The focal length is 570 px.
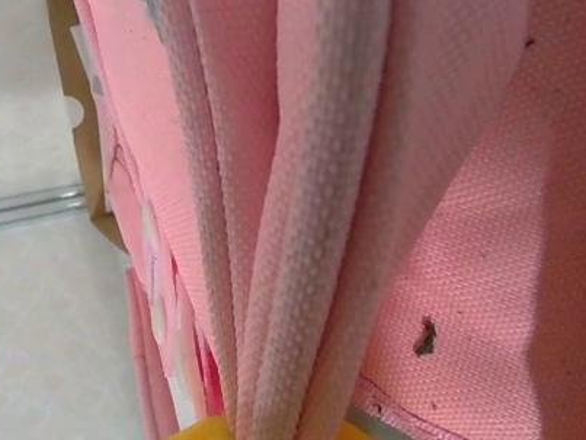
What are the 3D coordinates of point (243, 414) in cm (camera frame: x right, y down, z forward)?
(-0.6, 2.3, 6.6)

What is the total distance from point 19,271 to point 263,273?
799 millimetres

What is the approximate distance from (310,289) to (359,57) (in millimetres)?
24

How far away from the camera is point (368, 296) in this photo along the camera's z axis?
0.206ft

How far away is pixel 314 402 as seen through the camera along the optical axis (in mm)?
65

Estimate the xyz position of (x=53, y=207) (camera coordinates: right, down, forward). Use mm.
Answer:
(-348, -18, 810)

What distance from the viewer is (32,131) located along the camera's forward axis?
0.668 m

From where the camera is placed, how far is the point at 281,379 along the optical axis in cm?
6.3

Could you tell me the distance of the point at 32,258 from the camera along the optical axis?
0.781 m

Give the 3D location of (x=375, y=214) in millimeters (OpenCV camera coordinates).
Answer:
(9, -1, 61)

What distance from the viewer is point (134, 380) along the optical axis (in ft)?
2.505

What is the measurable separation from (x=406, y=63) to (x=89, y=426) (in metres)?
0.765

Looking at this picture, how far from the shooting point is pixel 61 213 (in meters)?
0.823

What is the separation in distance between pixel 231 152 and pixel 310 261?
0.017 m

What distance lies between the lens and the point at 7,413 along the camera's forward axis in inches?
26.95

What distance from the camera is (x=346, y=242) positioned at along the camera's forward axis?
0.061m

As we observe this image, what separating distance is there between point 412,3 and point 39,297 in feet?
2.630
